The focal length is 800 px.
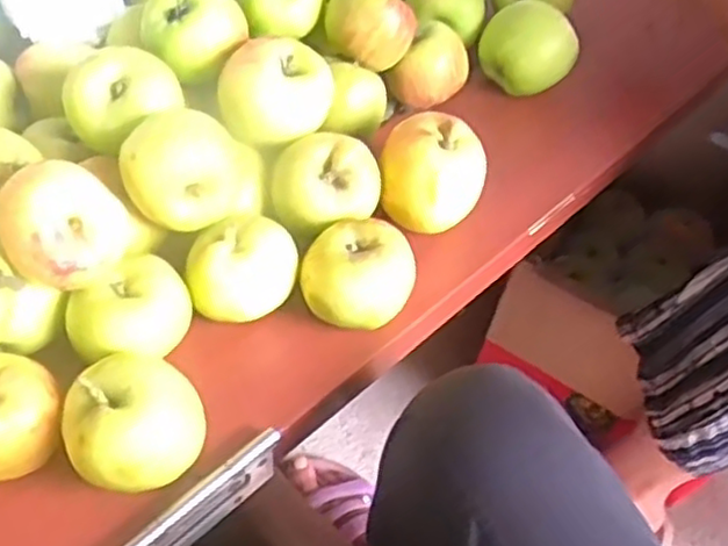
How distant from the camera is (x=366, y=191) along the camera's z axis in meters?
0.48

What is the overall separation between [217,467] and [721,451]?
1.342 ft

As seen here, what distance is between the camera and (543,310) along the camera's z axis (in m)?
0.75

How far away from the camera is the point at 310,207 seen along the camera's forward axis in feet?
1.53

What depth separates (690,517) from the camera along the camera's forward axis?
0.83 meters

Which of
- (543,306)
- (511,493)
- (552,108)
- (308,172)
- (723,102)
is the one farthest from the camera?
(723,102)

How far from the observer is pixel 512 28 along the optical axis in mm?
600

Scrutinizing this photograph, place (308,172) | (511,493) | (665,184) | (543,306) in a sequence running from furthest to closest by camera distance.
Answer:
(665,184) > (543,306) > (308,172) > (511,493)

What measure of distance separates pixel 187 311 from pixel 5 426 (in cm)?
10.8

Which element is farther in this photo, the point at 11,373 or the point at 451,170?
the point at 451,170

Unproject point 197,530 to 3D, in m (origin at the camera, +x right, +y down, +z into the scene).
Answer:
(-0.087, 0.135, 0.420)

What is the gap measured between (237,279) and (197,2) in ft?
0.59

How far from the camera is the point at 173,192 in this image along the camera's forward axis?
420mm

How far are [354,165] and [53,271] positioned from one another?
0.18m

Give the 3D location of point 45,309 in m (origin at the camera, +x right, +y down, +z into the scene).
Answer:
(-0.169, 0.019, 0.425)

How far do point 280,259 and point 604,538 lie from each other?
0.722 ft

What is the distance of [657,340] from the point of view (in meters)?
0.63

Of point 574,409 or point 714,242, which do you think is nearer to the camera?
point 574,409

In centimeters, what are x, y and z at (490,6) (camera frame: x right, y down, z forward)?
(10.5, -22.0, 65.9)

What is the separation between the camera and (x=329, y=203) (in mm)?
469

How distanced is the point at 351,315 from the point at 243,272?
0.06m

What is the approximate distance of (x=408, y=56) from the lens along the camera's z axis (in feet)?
1.89
